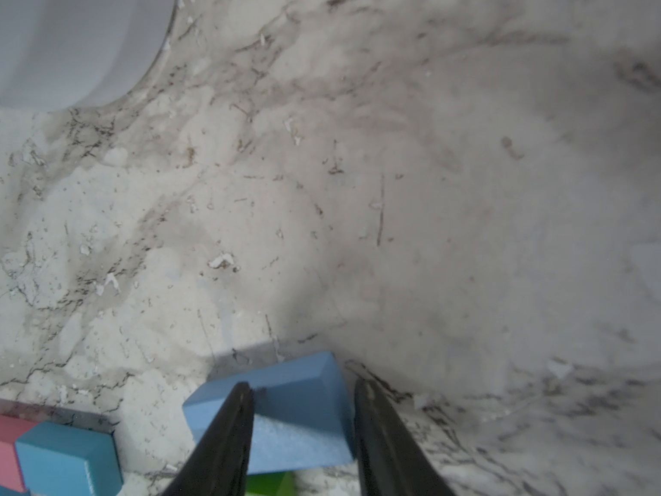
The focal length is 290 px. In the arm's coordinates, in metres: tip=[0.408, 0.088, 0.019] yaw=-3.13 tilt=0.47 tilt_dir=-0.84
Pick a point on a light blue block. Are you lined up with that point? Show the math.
Light blue block: pixel (67, 457)
Where the gripper would land: (299, 400)
Error right in the picture ≈ -0.120 m
Error up in the picture ≈ -0.056 m
Picture right, in the arm's axes = (cos(yaw), sin(yaw)) = (cos(-3.13), sin(-3.13)) = (-1.000, -0.012)
Picture up, in the arm's axes = (-sin(yaw), cos(yaw)) = (0.012, -1.000)
Move = error right * picture right + error up * picture up = -0.120 * (-1.000, -0.012) + (-0.056) * (0.012, -1.000) = (0.119, 0.057) m
Goal = tip + move = (0.408, 0.088) + (0.119, 0.057) = (0.527, 0.145) m
Length of the move = sqrt(0.119^2 + 0.057^2) = 0.132 m
Lined up (within 0.02 m)? 0.132 >= 0.02, so no
